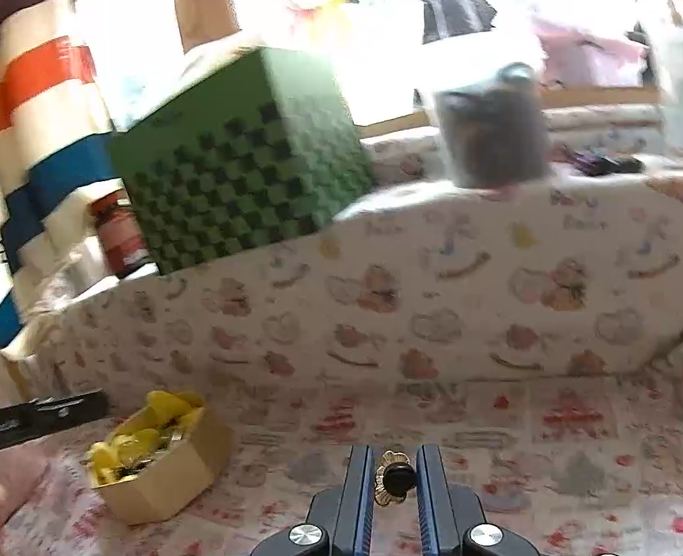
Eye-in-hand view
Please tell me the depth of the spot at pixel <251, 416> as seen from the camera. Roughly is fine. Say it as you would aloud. Fourteen inches
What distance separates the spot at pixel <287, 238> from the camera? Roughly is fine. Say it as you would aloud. Eleven inches
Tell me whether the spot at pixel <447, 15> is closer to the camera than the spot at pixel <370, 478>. No
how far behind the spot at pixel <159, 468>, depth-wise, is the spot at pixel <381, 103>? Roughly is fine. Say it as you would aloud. Nineteen inches
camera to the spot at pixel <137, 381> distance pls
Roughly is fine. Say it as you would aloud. Nineteen inches
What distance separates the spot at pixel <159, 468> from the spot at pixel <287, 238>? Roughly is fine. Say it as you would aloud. Seven inches
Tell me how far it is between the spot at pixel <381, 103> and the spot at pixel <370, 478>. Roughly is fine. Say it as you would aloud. Twenty-nine inches
